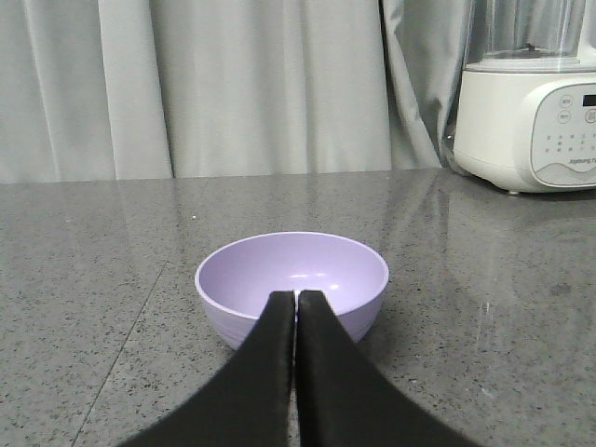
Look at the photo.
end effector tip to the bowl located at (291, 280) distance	26.1 centimeters
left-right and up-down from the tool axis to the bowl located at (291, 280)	left 0.3 centimeters, down 12.0 centimeters
